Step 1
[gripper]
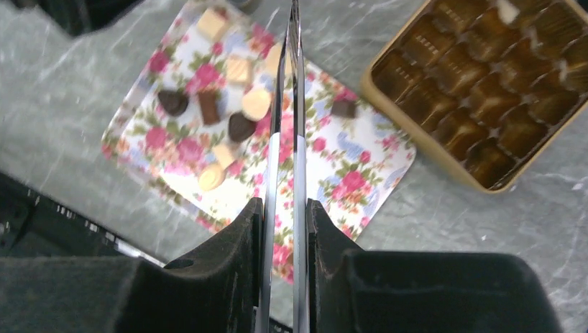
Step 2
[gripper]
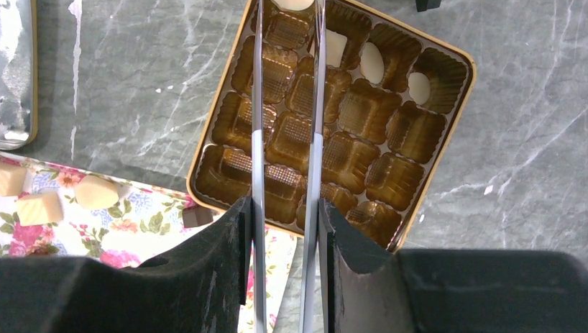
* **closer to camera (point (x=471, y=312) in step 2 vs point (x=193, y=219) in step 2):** Point (x=471, y=312) in step 2
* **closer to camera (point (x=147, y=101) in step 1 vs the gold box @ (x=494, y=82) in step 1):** The gold box @ (x=494, y=82) in step 1
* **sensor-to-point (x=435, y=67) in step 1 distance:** 314 millimeters
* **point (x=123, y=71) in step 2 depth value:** 273 millimeters
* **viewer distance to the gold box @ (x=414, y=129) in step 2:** 253 millimeters
